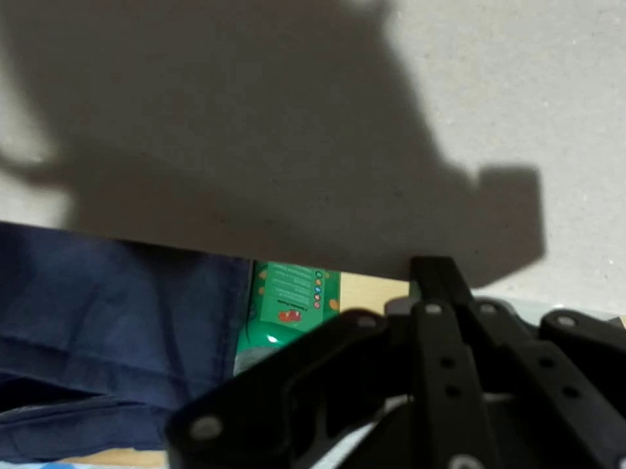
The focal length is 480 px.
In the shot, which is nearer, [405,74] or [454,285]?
[454,285]

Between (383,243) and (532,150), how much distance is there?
0.065 m

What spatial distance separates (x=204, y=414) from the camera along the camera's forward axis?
90 mm

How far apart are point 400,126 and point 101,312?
6.59 inches

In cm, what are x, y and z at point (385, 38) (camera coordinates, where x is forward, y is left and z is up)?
(16.5, -2.5, 6.8)

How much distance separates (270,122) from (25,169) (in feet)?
0.249

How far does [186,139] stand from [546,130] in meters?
0.127

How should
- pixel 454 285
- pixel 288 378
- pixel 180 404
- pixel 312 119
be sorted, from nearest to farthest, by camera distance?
1. pixel 288 378
2. pixel 454 285
3. pixel 312 119
4. pixel 180 404

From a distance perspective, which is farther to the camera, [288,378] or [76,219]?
[76,219]

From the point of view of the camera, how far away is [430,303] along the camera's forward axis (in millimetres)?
128

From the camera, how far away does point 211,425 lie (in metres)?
0.087

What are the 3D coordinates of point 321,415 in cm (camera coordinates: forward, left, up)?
(10.6, -0.2, -4.0)

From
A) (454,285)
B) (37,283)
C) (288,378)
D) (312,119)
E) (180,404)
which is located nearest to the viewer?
(288,378)

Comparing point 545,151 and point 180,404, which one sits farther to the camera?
point 180,404

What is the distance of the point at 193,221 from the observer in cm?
15.7

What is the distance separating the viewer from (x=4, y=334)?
0.201m

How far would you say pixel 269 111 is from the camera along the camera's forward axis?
160 mm

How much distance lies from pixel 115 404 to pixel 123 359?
53mm

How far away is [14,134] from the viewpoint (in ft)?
0.500

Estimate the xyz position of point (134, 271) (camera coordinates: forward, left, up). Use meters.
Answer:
(0.250, 0.090, -0.019)

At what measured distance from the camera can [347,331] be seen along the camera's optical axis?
115mm

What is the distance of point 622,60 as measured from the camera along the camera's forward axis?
6.93 inches
